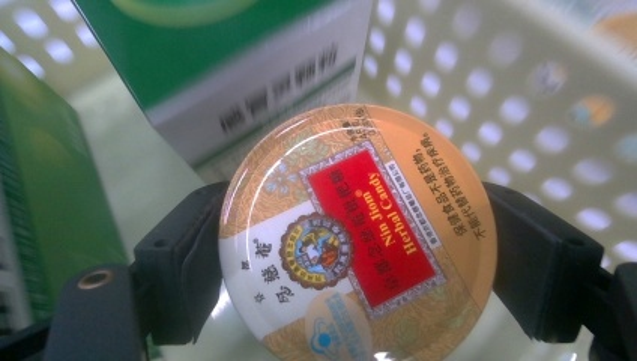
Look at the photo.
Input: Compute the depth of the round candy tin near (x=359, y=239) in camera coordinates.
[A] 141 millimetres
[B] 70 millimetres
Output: B
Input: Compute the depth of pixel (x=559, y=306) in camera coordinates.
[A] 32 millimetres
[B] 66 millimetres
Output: B
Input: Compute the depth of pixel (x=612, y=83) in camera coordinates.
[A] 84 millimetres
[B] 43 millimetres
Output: A
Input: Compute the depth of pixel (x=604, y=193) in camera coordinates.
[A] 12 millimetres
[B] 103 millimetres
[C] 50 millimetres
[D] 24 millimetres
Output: B
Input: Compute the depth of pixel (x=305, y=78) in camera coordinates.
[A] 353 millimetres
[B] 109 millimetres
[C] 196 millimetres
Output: B
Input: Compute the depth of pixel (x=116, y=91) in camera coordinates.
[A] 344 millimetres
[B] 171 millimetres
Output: B
